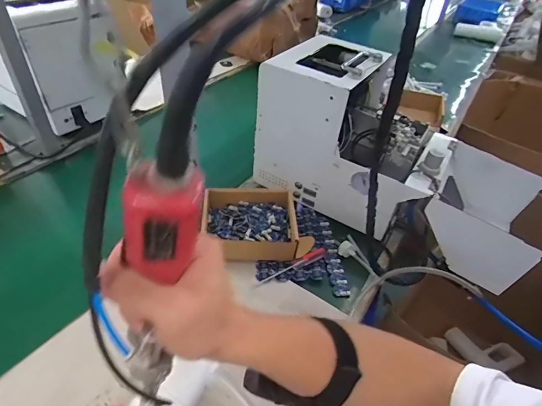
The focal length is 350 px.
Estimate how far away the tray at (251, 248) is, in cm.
65.9
